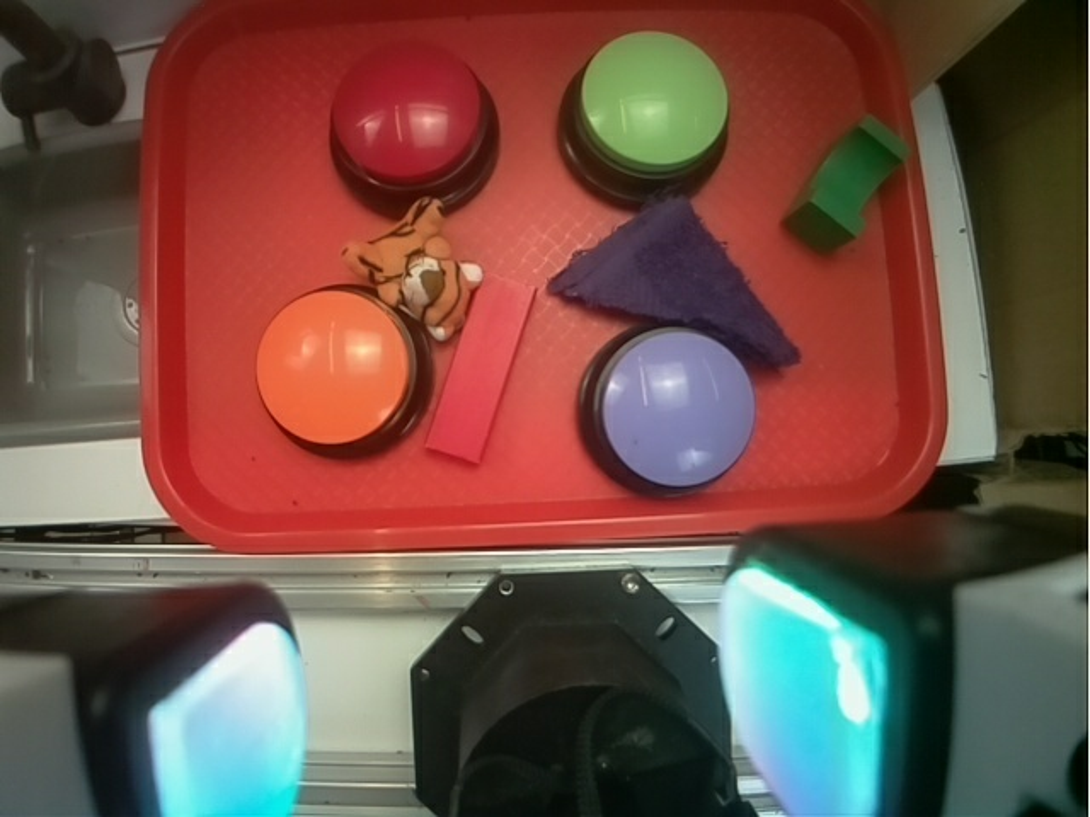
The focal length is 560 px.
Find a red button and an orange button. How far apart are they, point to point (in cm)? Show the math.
Red button: pixel (411, 114), depth: about 25.3 cm
Orange button: pixel (334, 368), depth: about 25.1 cm
Difference in the image plane: about 12.2 cm
Depth difference = 25.3 - 25.1 = 0.2 cm
Total distance = sqrt(difference in the image plane^2 + depth difference^2) = sqrt(12.2^2 + 0.2^2) = 12.2 cm
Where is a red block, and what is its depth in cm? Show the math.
Position in the image: (479, 371)
Edges: (451, 455), (509, 279)
Apparent size = sqrt((509 - 451)^2 + (455 - 279)^2) = 185 px
Real size: about 8.9 cm
Distance = focal length * real size / apparent size = 560 * 8.9 / 185 = 26.9 cm
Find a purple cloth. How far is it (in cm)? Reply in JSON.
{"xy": [678, 276], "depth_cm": 27.1}
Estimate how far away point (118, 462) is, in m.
0.288
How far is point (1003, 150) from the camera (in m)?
0.289
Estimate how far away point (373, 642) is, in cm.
27.6
